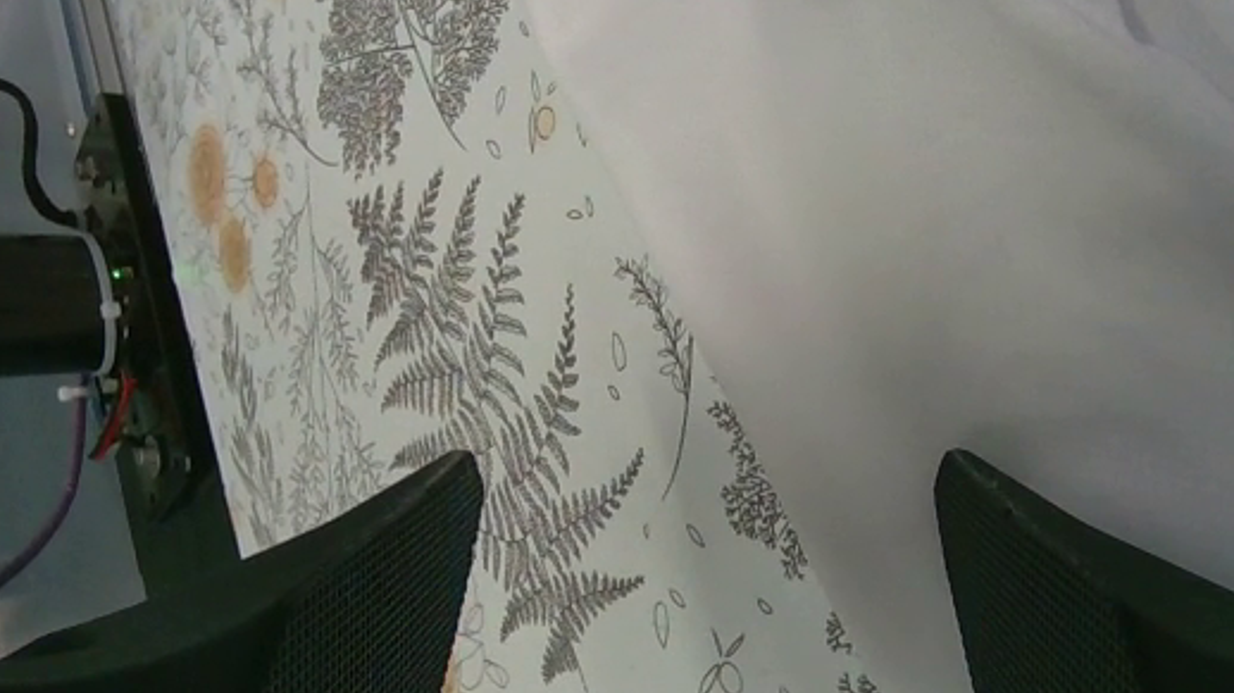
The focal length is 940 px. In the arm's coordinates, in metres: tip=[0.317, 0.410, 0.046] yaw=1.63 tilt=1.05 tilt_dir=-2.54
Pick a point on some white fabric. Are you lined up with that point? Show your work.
White fabric: at (949, 215)
Going straight down, the gripper lands at: (815, 452)
Error right in the image: about 0.028 m
Error up in the image: about 0.041 m
Image right, in the arm's axes = (cos(yaw), sin(yaw)) = (cos(1.63), sin(1.63)) = (-0.059, 0.998)
Image up, in the arm's axes = (-sin(yaw), cos(yaw)) = (-0.998, -0.059)
Move = error right * image right + error up * image up = 0.028 * (-0.059, 0.998) + 0.041 * (-0.998, -0.059) = (-0.043, 0.026) m
New position = tip + move = (0.317, 0.410) + (-0.043, 0.026) = (0.274, 0.436) m
Distance to move = sqrt((-0.043)^2 + 0.026^2) = 0.050 m
Lined up (within 0.02 m)? 0.050 >= 0.02, so no
